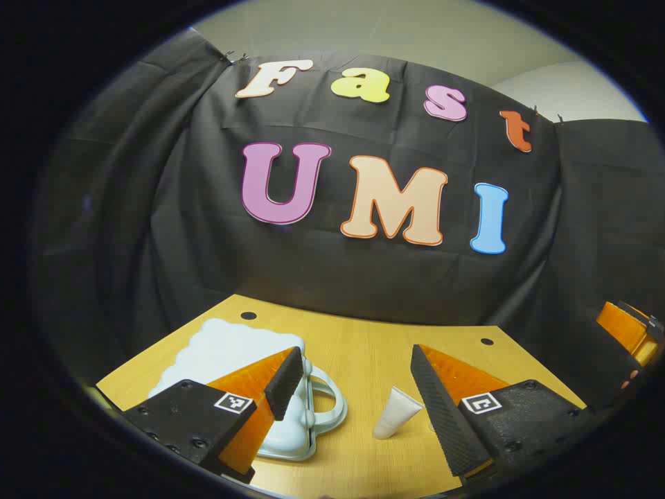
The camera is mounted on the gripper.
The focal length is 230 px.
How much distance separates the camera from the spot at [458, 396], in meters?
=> ~0.066 m.
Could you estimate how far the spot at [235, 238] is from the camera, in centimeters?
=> ~76.4 cm.
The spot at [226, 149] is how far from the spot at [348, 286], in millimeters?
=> ~740 mm.
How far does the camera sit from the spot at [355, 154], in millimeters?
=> ~672 mm.
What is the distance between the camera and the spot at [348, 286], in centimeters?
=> ~76.5 cm.
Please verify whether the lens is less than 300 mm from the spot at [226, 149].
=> Nope.
